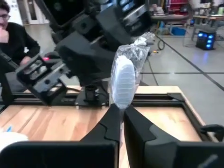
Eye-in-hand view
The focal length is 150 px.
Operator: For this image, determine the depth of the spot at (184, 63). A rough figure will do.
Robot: 3.4 metres
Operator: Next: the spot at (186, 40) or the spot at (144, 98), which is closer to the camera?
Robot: The spot at (144, 98)
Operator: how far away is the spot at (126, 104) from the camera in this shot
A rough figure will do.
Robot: 0.1 metres
